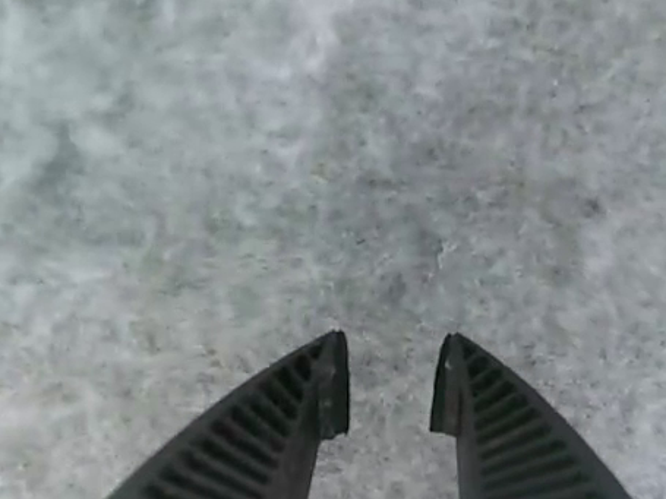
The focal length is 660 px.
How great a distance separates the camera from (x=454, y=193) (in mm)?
140

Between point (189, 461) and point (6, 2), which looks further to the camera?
point (6, 2)

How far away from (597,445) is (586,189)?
0.192 feet

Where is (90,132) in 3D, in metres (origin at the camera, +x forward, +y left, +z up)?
(0.139, 0.049, 0.024)

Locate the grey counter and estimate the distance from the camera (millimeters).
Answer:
(504, 119), 139 millimeters

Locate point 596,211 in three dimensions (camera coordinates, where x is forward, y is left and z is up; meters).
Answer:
(0.140, -0.058, 0.008)

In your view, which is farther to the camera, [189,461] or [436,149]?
[436,149]

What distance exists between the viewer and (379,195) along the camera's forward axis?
5.52 inches

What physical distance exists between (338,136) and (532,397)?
66 millimetres

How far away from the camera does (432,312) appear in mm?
142

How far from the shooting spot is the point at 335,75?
138 millimetres

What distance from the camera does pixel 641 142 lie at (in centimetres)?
13.9

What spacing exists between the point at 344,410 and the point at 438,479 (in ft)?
0.124

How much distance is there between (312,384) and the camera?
11.2 cm

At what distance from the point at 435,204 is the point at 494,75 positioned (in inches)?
1.18

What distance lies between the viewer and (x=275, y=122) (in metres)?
0.139

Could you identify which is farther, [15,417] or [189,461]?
[15,417]

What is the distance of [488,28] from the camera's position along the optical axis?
13.7 cm
